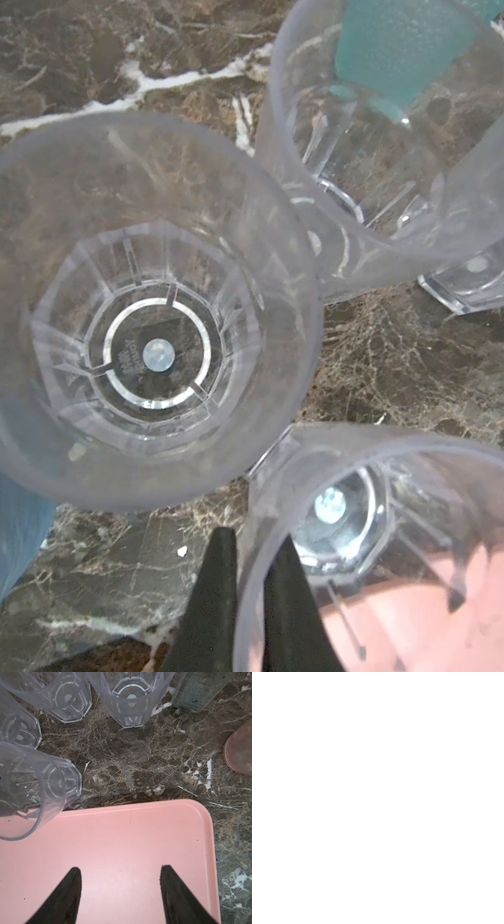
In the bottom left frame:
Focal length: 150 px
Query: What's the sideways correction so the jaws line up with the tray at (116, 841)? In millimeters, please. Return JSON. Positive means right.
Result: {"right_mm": -5}
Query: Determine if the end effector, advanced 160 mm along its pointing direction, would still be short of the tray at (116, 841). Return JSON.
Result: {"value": false}
